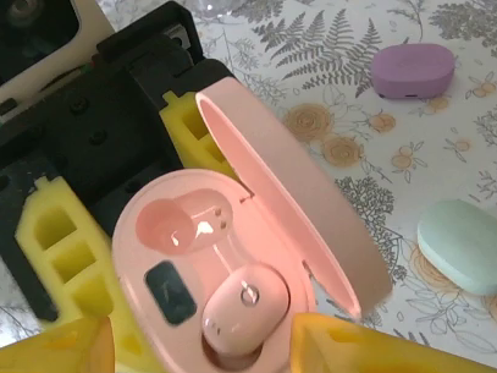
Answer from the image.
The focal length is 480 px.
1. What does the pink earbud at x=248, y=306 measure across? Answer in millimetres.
15
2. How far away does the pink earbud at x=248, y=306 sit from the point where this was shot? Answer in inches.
4.1
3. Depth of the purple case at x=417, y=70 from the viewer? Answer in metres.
0.354
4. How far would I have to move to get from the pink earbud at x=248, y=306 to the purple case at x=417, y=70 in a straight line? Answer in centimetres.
30.9
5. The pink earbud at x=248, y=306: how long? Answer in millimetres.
22
